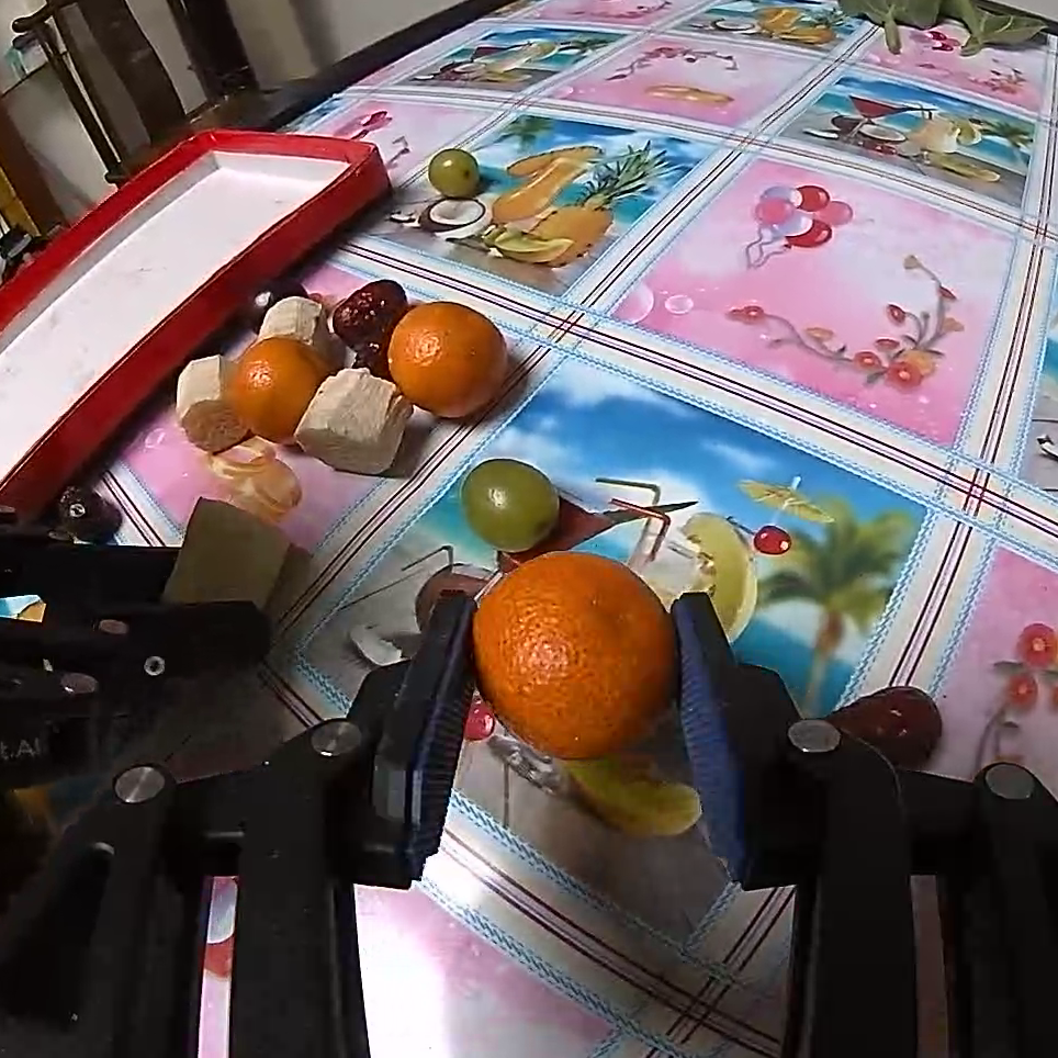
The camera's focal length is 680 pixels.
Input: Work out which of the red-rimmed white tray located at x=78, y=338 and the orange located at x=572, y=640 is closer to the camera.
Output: Closer: the orange
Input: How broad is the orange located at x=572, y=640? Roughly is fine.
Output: Just about 3 cm.
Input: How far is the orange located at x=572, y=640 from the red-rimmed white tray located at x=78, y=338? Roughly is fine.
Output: Looks like 34 cm.
